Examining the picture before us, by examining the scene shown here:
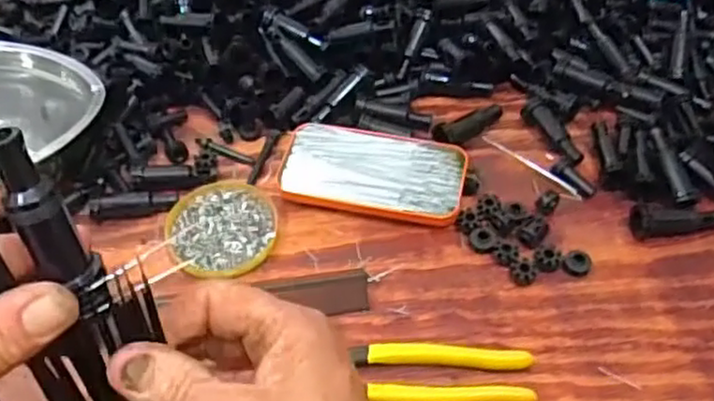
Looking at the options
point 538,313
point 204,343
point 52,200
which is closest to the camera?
point 52,200

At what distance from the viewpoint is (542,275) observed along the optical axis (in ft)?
1.676

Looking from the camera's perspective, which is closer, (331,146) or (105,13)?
(331,146)

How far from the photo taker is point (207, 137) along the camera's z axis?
60.0cm

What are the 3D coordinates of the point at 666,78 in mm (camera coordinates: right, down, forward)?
(272, -107, 615)

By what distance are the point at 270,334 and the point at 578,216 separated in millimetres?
343

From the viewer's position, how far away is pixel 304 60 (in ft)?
2.056

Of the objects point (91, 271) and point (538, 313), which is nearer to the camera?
point (91, 271)

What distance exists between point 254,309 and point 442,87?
39.4 centimetres

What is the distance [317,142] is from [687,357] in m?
0.315

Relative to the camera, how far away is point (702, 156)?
0.564 m

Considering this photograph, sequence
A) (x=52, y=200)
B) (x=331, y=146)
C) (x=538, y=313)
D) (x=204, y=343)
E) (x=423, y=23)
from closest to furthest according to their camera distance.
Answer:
(x=52, y=200), (x=204, y=343), (x=538, y=313), (x=331, y=146), (x=423, y=23)

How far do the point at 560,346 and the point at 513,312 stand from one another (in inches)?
1.52

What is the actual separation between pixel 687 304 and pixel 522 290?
11.5cm

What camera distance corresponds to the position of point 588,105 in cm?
62.8

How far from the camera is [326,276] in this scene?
507 mm

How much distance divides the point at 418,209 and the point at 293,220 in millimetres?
98

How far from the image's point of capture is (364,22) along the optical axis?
0.631 meters

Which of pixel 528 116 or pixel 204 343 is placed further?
pixel 528 116

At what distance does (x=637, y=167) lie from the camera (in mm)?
562

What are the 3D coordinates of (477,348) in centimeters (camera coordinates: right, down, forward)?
(8.1, 9.9, 47.0)

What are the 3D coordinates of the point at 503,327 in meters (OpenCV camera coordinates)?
(0.102, 0.088, 0.488)

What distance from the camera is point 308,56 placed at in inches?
24.71
